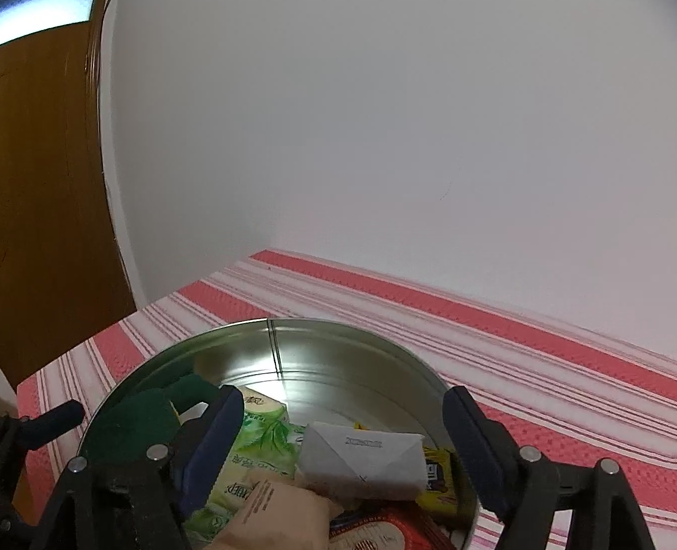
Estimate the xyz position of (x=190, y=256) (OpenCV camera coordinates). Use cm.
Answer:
(-45.6, -6.6, 87.6)

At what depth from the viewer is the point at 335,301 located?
44.8 centimetres

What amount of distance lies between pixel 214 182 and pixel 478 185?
0.588 meters

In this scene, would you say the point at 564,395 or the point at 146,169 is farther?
the point at 146,169

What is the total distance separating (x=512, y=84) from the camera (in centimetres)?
28.8

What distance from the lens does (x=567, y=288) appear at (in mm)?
333

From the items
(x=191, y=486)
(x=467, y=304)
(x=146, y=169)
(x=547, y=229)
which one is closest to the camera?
(x=191, y=486)

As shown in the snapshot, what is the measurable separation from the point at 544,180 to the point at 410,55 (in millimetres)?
246

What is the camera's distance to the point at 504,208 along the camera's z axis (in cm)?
35.9

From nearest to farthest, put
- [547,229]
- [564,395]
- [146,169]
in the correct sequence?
1. [564,395]
2. [547,229]
3. [146,169]

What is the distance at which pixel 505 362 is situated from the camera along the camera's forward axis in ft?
0.961

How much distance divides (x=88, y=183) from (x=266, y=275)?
1676mm

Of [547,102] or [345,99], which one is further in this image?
[345,99]

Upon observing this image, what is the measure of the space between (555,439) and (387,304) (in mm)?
285

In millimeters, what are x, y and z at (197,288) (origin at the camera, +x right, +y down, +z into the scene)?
(-261, 21, 529)

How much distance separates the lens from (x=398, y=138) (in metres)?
0.411

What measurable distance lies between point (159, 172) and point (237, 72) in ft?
1.579

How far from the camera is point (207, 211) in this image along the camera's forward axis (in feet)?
2.435

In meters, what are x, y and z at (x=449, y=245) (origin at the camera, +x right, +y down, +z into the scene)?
(0.161, -0.044, 0.426)

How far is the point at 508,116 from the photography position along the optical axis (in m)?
0.310

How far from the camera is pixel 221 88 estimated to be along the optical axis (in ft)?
1.867

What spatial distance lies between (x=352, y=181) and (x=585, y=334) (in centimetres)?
42.1

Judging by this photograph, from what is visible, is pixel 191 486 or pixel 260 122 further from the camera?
pixel 260 122
